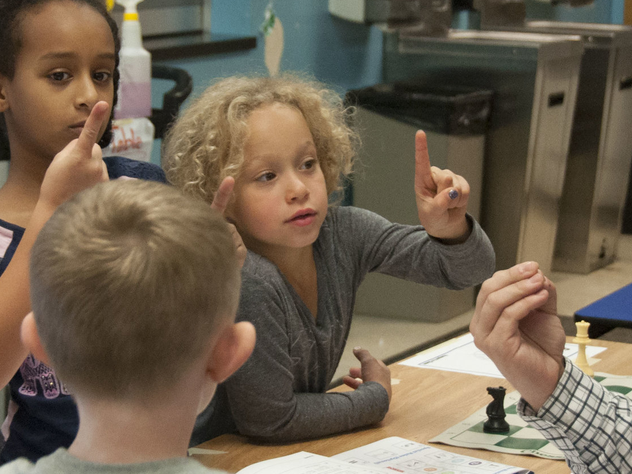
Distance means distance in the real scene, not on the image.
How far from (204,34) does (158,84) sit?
47 cm

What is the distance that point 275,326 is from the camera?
2.16m

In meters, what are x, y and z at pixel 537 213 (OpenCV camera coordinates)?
(0.95, -0.10, 5.99)

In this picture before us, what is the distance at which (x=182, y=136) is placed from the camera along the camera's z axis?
7.83 feet

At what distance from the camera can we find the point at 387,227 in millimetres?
2470

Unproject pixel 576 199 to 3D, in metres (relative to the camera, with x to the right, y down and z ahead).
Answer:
(1.19, -0.17, 6.40)

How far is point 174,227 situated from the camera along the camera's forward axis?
1140 mm

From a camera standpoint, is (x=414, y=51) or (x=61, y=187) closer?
(x=61, y=187)

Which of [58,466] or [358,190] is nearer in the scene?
[58,466]

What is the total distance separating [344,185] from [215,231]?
4.66 meters

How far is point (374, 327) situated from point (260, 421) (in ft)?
11.2

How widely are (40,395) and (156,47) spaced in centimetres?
279

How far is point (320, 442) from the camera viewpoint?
2134 mm

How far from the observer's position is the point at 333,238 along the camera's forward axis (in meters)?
2.40

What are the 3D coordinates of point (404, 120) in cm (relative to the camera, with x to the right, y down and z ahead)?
(35, -46, 553)

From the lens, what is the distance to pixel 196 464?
1139mm

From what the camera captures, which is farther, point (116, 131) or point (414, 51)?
point (414, 51)

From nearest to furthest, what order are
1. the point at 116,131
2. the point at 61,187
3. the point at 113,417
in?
the point at 113,417 → the point at 61,187 → the point at 116,131

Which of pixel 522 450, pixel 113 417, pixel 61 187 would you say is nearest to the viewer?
pixel 113 417

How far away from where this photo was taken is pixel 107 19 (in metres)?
2.36

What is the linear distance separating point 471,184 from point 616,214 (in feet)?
3.64

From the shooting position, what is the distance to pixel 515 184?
230 inches

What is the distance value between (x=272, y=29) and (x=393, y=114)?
63cm
